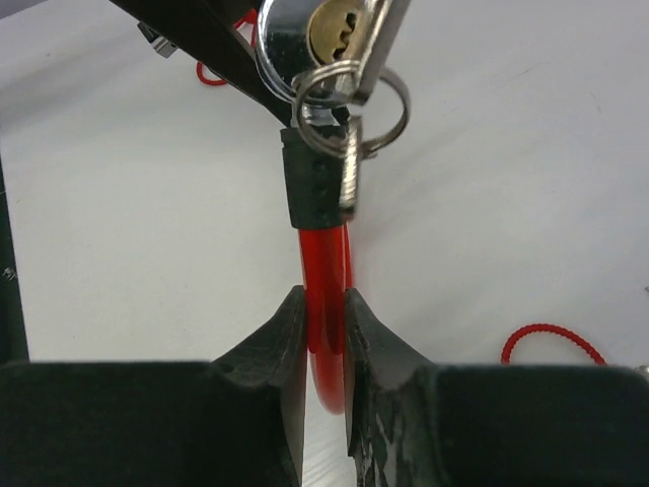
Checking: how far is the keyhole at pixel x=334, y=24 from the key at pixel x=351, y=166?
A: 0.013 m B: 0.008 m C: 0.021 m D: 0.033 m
D
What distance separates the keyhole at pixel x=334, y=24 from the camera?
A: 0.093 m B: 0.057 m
A
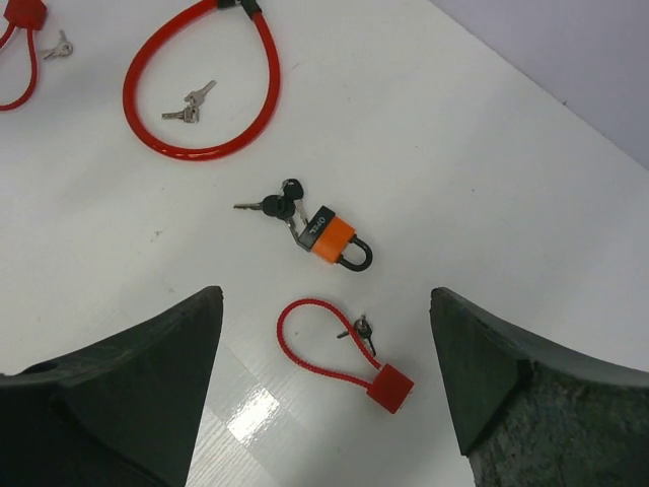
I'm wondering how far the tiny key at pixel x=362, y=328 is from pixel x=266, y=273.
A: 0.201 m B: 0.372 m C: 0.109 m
C
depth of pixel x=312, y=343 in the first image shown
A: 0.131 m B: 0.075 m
A
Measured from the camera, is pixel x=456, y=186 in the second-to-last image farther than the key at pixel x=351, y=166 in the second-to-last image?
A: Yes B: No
A
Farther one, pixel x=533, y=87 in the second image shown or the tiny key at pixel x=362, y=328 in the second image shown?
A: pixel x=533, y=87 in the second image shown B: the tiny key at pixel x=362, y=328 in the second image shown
A
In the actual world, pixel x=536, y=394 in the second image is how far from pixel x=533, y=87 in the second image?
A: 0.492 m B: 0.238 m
A
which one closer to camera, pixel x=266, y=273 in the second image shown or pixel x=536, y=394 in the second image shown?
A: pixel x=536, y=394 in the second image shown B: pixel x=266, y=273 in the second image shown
A
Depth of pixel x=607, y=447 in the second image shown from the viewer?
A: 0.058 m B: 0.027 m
A
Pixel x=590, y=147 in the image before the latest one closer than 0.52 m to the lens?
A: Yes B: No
A
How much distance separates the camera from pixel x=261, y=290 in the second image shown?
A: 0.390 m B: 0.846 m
A
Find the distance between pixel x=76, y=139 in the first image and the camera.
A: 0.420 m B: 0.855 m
A
